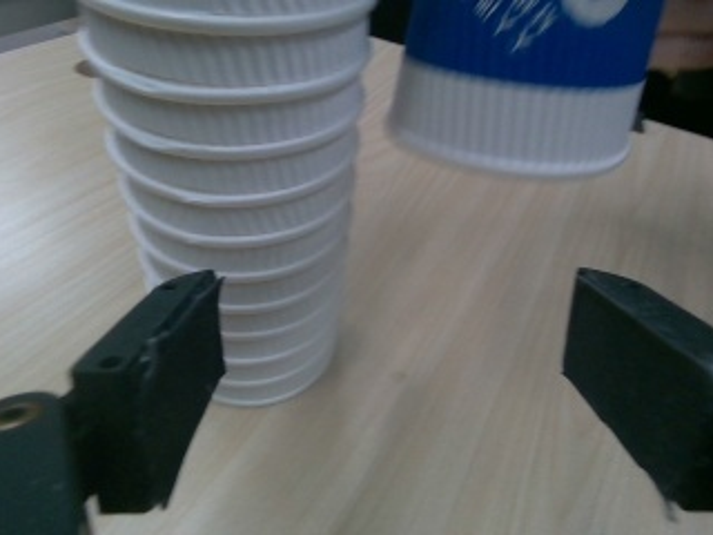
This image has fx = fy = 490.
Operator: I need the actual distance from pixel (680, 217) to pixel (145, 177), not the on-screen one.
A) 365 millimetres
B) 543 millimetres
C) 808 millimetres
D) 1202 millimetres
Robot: A) 365 millimetres
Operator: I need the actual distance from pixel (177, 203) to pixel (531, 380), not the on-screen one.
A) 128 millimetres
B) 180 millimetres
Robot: B) 180 millimetres
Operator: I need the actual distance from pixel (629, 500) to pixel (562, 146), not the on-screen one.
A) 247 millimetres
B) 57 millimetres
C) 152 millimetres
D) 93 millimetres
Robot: C) 152 millimetres
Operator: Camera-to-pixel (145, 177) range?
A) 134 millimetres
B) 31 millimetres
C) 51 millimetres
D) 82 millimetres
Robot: A) 134 millimetres
